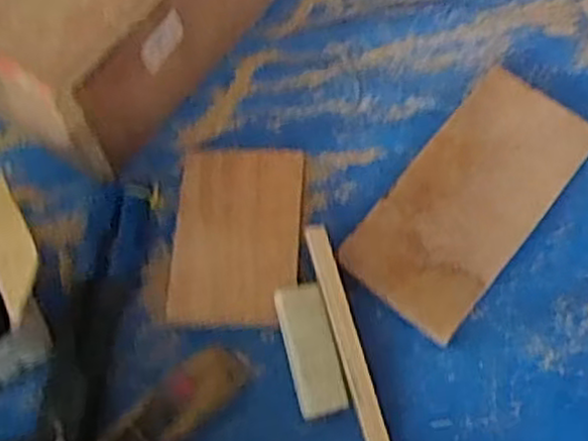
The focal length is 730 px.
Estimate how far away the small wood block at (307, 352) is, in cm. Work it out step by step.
Endpoints: (295, 286), (327, 416)
Real size: about 11.1 cm
Size in the image = sqrt((327 - 295)^2 + (416 - 286)^2) = 134 px
Depth = focal length * real size / size in the image = 730 * 11.1 / 134 = 60.5 cm
